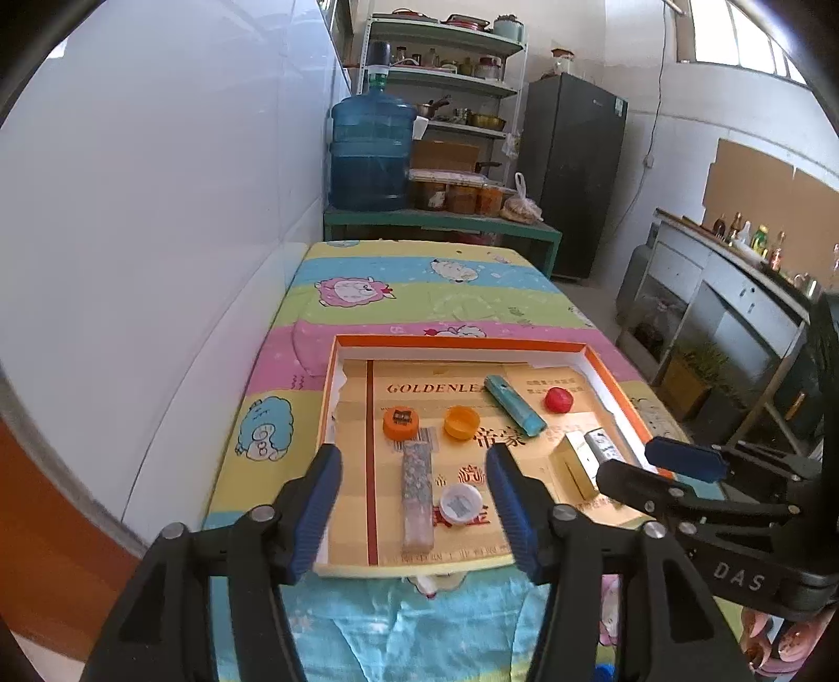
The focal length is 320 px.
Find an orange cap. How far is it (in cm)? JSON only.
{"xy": [400, 425], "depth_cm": 25.6}
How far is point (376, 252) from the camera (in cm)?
63.6
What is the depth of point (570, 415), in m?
0.300
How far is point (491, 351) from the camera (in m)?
0.351
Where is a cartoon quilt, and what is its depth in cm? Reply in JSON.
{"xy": [380, 630], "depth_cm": 14.4}
